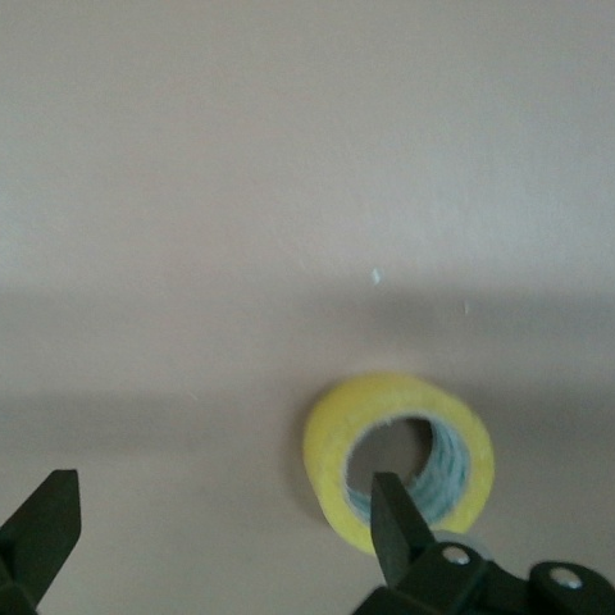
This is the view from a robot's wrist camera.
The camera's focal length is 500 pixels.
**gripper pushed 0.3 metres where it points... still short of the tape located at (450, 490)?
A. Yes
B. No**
B.

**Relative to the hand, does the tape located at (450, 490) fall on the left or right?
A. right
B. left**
A.

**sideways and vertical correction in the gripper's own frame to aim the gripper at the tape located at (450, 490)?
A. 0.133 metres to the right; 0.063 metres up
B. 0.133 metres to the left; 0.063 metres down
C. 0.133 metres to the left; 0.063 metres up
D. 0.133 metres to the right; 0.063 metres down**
D.

